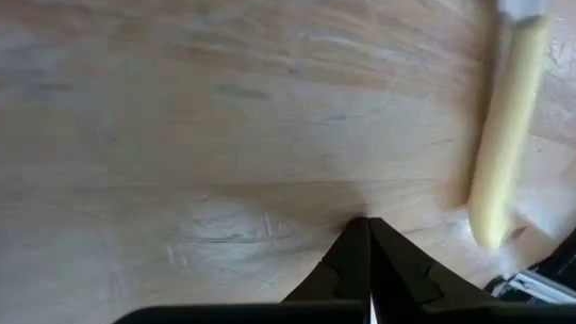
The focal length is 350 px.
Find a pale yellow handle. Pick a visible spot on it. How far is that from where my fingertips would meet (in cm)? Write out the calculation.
Where the fingertips would meet: at (363, 229), depth ≈ 11.0 cm
Pale yellow handle: at (516, 86), depth ≈ 10.2 cm
Ahead = object depth - fingertip depth = 10.2 - 11.0 = -0.8 cm
Right of the fingertips ≈ 4.5 cm
Down from the fingertips ≈ -4.3 cm
Straight-line distance = √(ahead² + right² + down²) = √((-0.8)² + 4.5² + (-4.3)²) = 6.3 cm
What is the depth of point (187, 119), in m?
0.060
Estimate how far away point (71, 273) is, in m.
0.064
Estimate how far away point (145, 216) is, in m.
0.066
